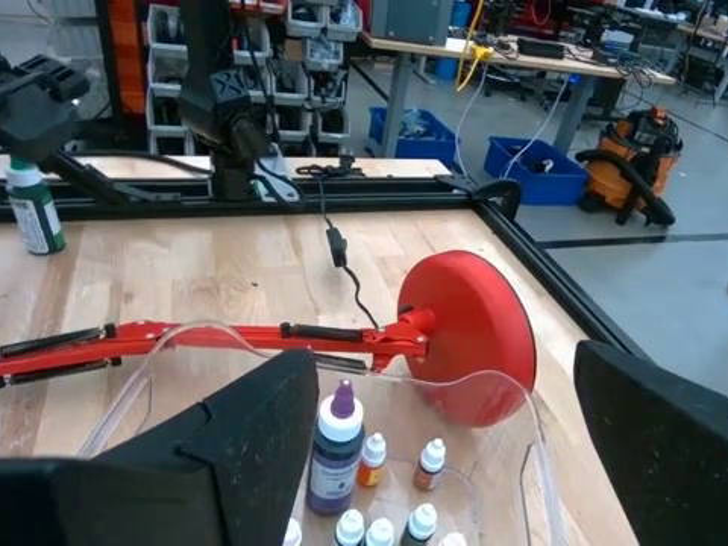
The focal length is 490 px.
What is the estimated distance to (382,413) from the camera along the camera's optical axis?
420 millimetres

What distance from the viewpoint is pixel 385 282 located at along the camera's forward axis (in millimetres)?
592

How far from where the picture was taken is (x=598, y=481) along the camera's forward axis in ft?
1.31

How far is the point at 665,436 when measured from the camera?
71 millimetres

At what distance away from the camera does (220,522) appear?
6.1 cm

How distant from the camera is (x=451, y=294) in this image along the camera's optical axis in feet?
1.27

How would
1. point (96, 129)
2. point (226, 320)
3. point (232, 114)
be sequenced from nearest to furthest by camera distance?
point (226, 320) → point (232, 114) → point (96, 129)

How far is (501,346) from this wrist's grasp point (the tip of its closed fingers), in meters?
0.27

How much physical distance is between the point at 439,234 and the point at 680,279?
7.804ft

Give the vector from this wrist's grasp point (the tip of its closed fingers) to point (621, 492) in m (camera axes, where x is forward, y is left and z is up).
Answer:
(-0.024, -0.028, -0.020)

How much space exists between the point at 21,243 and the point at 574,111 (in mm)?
3304

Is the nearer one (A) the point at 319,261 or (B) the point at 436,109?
(A) the point at 319,261

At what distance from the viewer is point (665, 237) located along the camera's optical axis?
2861 mm

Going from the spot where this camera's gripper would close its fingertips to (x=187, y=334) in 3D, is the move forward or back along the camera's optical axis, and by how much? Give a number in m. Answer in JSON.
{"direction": "forward", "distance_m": 0.311}

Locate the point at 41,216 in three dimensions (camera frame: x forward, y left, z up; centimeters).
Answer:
(53.5, 33.7, 6.0)

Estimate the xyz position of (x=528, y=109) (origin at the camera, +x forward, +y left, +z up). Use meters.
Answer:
(4.578, -1.588, 1.569)

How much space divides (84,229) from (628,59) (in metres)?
3.40

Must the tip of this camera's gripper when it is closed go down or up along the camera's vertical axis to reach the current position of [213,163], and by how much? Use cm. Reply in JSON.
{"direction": "up", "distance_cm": 16.0}

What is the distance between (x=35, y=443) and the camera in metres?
0.38

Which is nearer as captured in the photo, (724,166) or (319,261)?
(319,261)

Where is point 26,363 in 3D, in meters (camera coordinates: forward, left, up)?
(0.388, 0.256, -0.069)

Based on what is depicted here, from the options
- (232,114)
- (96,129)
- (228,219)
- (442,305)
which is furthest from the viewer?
(96,129)

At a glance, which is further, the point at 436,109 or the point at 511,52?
the point at 436,109

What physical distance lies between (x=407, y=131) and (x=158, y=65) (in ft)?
5.06

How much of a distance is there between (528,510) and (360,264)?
0.34 metres

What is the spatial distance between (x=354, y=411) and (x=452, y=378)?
115mm

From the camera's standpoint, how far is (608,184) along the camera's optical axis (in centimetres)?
287.9
